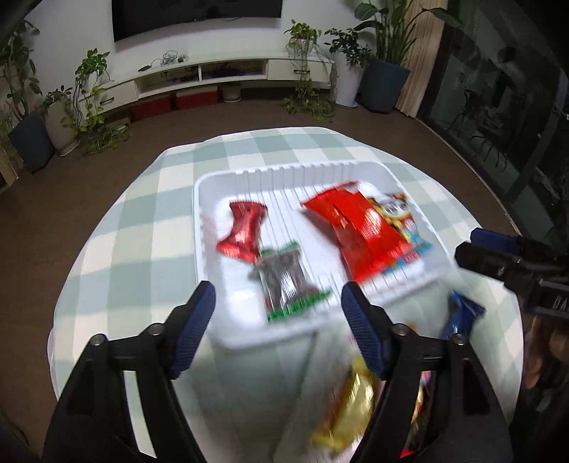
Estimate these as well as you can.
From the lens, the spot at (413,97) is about 168.4 centimeters away.
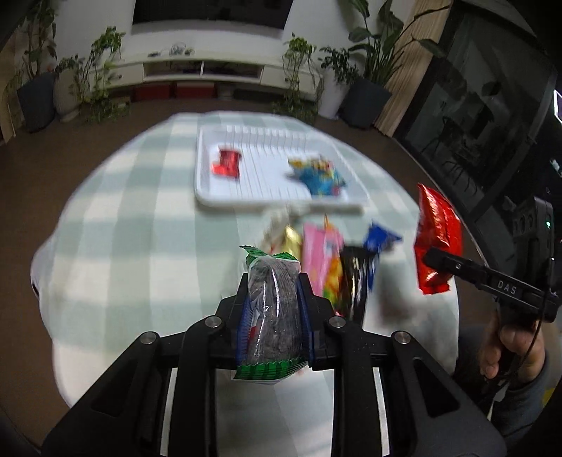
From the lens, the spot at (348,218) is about 34.2 centimeters away.
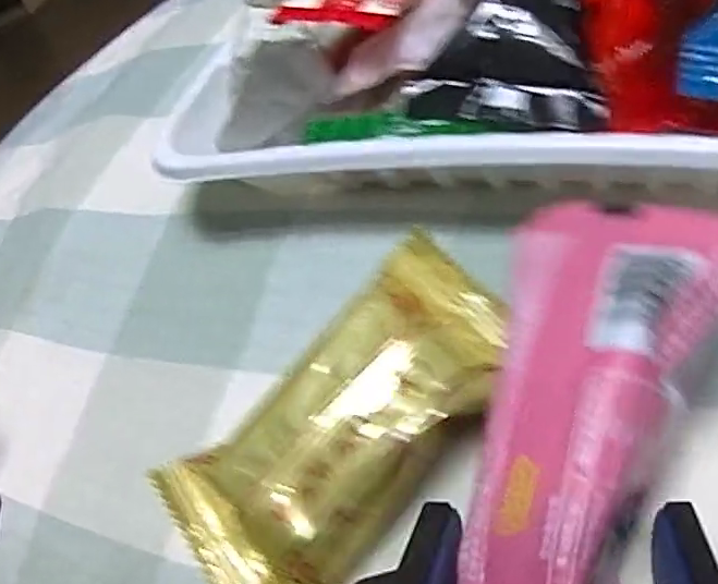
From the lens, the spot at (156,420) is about 17.9 centimeters away.
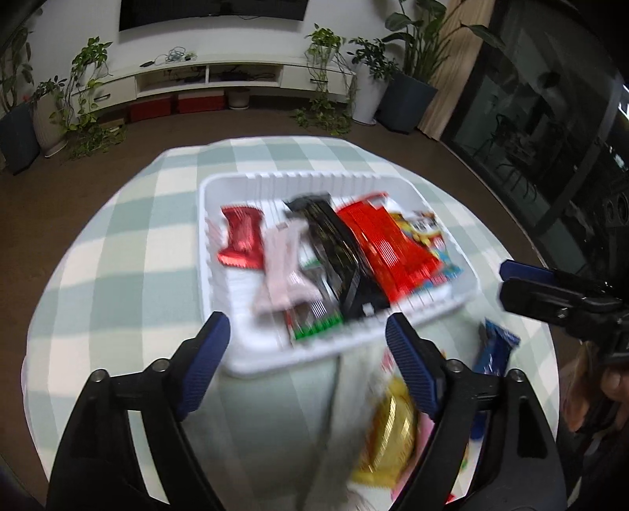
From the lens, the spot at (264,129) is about 134.0 centimeters away.
